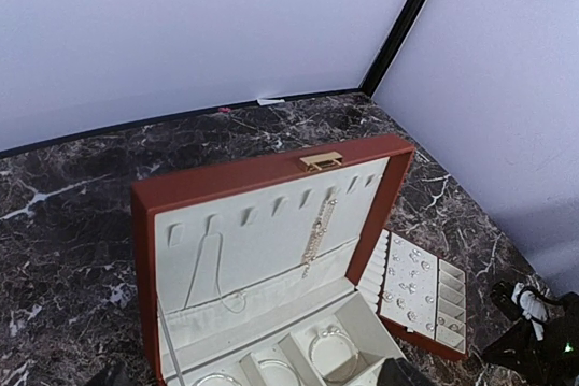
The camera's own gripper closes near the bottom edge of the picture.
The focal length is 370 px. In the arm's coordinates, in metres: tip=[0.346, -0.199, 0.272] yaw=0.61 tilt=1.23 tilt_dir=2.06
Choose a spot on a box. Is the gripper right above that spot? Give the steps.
Box: at (286, 254)
Spot straight below the gripper: below the picture
Gap right in the picture ~ 0.070 m
Gap up in the picture ~ 0.147 m
Picture right, in the arm's axes = (cos(yaw), sin(yaw)) = (cos(0.61), sin(0.61)) = (0.820, 0.573)
Picture up, in the arm's axes = (-sin(yaw), cos(yaw)) = (-0.573, 0.820)
Move = gap right * picture right + gap up * picture up = 0.070 * (0.820, 0.573) + 0.147 * (-0.573, 0.820) = (-0.027, 0.161) m
Goal = tip + move = (0.346, -0.199) + (-0.027, 0.161) = (0.319, -0.038) m
Length of the move = sqrt((-0.027)**2 + 0.161**2) = 0.163 m
Lined up (within 0.02 m)? 0.163 >= 0.02, so no
